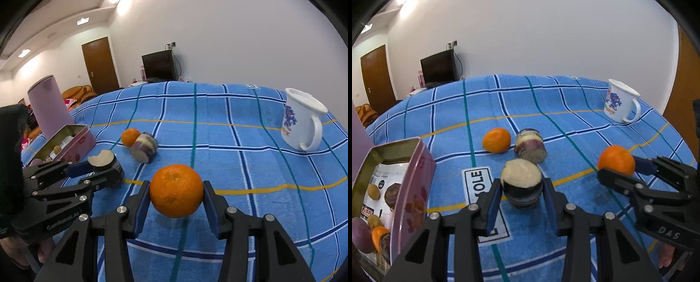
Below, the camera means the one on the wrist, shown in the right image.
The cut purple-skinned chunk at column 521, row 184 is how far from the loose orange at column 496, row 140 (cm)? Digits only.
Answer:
9.4
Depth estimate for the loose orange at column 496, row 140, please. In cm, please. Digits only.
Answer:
17.6
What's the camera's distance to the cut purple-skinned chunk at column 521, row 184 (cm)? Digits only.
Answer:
9.8
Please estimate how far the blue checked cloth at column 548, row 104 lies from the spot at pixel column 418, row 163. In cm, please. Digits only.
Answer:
28.3
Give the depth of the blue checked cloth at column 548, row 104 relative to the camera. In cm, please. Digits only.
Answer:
29.8
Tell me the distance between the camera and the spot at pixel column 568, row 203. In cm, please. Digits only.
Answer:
7.9
